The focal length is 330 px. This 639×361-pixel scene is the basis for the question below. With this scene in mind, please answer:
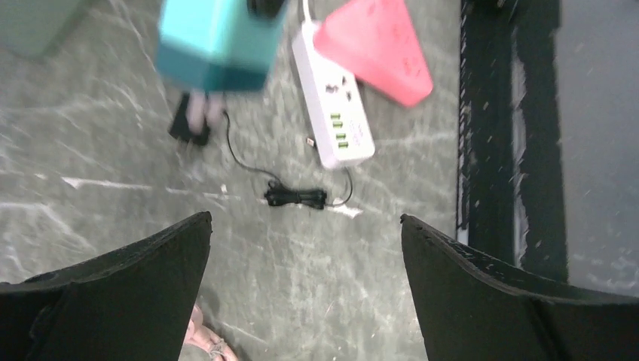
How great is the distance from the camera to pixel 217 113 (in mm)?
370

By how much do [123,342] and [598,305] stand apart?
10.0 cm

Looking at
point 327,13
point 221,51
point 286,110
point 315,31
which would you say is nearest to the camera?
point 221,51

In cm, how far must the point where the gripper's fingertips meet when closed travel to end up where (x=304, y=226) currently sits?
20.1

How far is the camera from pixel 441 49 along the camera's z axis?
395 mm

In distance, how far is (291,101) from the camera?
37.7cm

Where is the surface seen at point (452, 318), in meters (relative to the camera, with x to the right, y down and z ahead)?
(0.038, 0.039, 0.093)

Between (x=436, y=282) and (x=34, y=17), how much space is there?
0.47 meters

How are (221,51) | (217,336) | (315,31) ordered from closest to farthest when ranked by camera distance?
(221,51)
(217,336)
(315,31)

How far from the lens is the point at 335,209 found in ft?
1.16

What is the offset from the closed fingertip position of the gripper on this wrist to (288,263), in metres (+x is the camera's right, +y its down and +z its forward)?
(-0.025, 0.067, 0.191)

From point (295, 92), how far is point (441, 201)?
0.21m

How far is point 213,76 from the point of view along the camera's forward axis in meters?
0.10

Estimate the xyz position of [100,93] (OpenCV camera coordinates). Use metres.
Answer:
(-0.253, -0.103, 0.373)

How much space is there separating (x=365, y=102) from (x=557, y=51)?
0.25 metres

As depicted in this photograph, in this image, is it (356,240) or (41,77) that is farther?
(41,77)

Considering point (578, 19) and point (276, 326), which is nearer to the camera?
point (276, 326)

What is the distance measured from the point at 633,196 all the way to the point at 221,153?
0.46 m

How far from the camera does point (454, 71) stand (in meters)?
0.39

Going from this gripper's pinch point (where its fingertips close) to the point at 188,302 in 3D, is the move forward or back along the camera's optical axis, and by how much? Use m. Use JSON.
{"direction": "back", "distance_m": 0.026}

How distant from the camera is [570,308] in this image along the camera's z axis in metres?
0.05

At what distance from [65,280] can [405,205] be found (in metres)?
0.32

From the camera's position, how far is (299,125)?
371 mm

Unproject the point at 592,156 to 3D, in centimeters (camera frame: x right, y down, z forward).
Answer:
(31.3, -3.0, 36.7)

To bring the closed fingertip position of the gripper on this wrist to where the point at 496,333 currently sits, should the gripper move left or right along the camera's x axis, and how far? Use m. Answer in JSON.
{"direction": "right", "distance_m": 0.045}

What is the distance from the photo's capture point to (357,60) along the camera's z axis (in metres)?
0.34

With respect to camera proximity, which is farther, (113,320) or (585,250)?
(585,250)
